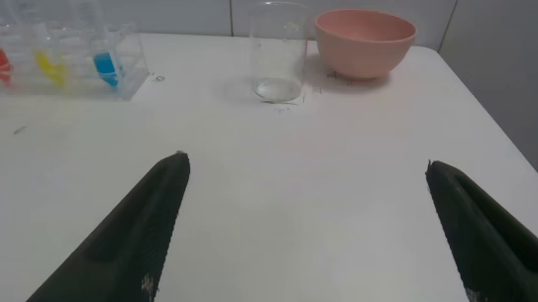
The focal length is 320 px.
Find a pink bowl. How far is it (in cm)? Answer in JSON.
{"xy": [373, 34], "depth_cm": 52.2}
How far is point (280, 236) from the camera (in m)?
0.272
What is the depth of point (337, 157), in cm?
35.2
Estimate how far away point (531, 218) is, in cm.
29.8
